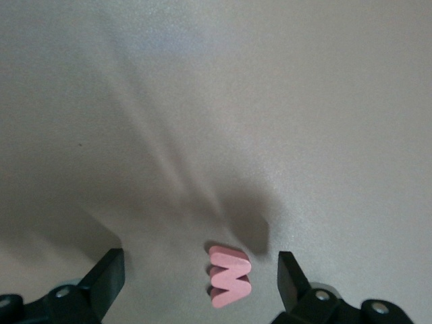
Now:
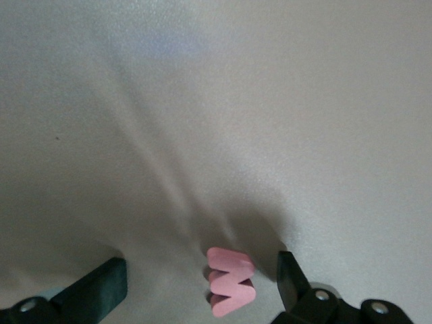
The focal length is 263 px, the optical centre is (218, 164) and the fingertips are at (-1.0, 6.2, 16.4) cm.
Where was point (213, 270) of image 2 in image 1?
[214, 266]
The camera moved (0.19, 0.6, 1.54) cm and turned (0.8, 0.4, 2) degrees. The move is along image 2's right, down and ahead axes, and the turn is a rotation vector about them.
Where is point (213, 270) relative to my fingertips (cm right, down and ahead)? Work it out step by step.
Match in image 1: (214, 266)
Lens distortion: small
Without the rotation = (214, 266) rotated by (-0.8, -0.4, -2) degrees = (216, 270)
Shift in x = 216 − 213 = 3 px, too small to triangulate
Depth by eye ≈ 13.9 cm
Right of the camera = (x − centre x) × depth / focal length = (213 − 218) × 13.9 / 263 = -0.3 cm
Down from the camera = (y − centre y) × depth / focal length = (270 − 164) × 13.9 / 263 = 5.6 cm
Offset = (right, down, depth) − fingertips = (-0.3, 5.6, 13.9) − (-1.0, 6.2, 16.4) = (0.7, -0.6, -2.5) cm
Between the fingers? yes
